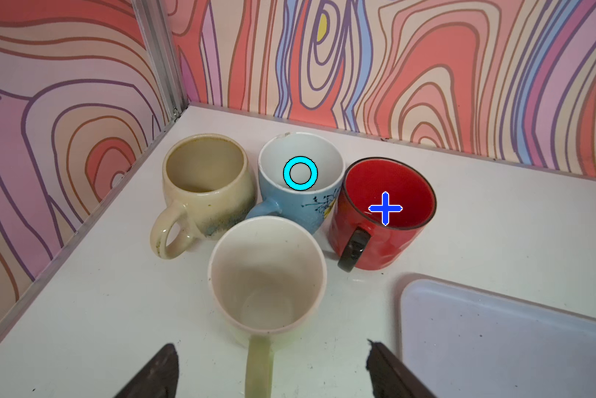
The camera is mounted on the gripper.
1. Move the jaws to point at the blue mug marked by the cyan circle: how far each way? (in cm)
3.3 centimetres right, then 0.7 centimetres up
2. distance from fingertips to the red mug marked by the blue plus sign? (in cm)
About 25.1 centimetres
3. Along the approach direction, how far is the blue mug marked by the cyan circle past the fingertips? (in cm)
About 20.2 centimetres
